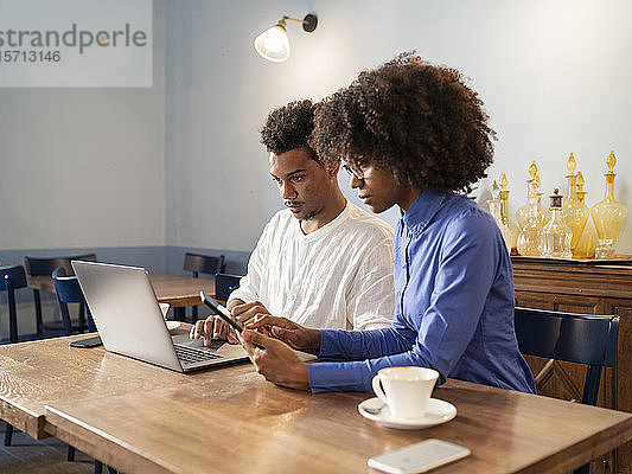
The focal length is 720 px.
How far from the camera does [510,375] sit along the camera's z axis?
1461mm

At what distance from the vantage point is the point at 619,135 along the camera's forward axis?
297cm

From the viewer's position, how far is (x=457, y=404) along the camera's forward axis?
1206 millimetres

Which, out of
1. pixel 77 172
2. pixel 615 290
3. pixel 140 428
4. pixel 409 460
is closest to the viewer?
pixel 409 460

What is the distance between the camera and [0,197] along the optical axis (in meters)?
4.85

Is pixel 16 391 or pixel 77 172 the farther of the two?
pixel 77 172

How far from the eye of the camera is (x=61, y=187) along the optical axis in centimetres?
506

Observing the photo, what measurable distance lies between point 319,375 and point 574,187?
2089 mm

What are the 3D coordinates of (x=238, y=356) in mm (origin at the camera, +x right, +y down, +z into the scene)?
(-176, 273, 1657)

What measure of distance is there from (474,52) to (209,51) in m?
2.27

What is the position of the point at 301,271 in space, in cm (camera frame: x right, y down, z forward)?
(-4, 10, 209)

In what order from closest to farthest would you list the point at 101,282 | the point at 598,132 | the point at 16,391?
the point at 16,391 → the point at 101,282 → the point at 598,132

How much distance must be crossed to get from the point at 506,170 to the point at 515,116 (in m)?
0.25

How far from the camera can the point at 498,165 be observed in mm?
3381

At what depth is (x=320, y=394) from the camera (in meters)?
1.29

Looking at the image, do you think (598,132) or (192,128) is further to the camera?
(192,128)

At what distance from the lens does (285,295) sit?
2129 mm

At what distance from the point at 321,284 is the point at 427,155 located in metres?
0.66

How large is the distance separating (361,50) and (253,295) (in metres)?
2.19

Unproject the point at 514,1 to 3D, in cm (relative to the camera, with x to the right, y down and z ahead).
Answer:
(92, -109, 334)

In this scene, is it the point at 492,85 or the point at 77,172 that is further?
the point at 77,172

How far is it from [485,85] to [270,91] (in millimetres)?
1679

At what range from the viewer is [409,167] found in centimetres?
149
